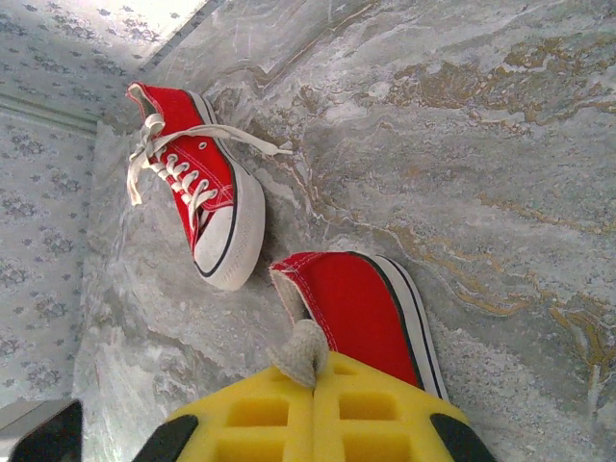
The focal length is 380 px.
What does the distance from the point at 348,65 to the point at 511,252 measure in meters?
0.177

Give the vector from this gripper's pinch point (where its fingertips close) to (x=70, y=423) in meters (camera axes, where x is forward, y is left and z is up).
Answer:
(0.043, 0.089, -0.035)

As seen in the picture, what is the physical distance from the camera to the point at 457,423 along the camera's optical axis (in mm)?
61

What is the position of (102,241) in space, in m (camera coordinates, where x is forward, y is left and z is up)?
(0.603, 0.334, -0.016)

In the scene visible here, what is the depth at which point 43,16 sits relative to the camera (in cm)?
47.9

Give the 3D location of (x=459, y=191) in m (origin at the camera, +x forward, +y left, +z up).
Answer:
(0.208, -0.083, 0.022)

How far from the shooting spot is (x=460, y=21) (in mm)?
220

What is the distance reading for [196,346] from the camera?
1.227ft

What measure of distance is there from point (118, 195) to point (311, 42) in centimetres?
41.0

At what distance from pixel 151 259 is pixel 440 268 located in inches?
14.69

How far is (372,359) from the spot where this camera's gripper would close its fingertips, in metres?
0.103

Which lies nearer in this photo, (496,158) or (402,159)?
(496,158)

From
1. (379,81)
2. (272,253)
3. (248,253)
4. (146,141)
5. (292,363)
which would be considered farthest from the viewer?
(146,141)

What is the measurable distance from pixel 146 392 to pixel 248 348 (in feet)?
0.662

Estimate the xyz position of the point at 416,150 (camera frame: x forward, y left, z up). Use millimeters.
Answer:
(230, -66, 50)

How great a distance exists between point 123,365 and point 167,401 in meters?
0.128

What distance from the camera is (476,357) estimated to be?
19.1 centimetres

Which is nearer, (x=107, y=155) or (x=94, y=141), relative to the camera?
(x=107, y=155)

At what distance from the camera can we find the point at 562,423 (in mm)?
164

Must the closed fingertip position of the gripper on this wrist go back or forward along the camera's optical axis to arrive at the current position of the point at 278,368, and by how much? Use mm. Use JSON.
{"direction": "back", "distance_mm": 19}

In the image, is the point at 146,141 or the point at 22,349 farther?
the point at 22,349

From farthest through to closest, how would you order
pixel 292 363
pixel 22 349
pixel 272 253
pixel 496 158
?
pixel 22 349, pixel 272 253, pixel 496 158, pixel 292 363

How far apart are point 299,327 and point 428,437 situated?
32 millimetres

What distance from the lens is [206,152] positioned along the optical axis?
1.097 ft

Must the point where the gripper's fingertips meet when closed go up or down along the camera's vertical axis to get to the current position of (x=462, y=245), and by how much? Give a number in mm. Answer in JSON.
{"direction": "up", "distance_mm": 28}

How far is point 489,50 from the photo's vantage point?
206 millimetres

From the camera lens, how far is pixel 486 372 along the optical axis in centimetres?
18.7
